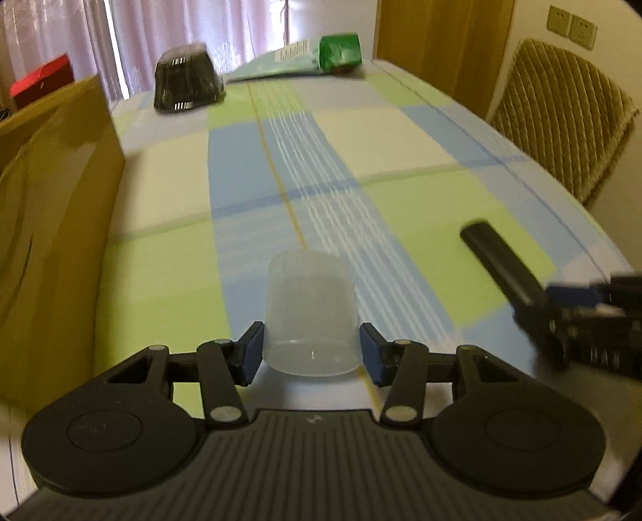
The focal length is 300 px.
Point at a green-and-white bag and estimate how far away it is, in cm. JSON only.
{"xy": [316, 55], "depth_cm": 47.1}
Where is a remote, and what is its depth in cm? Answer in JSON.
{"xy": [499, 259], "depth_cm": 21.2}
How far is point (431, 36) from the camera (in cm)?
59.0
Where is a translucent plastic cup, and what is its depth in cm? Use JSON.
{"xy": [310, 313], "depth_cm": 14.1}
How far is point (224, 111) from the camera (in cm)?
39.8
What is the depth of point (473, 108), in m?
0.826
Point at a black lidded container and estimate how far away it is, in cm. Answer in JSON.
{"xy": [187, 83], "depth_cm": 38.0}
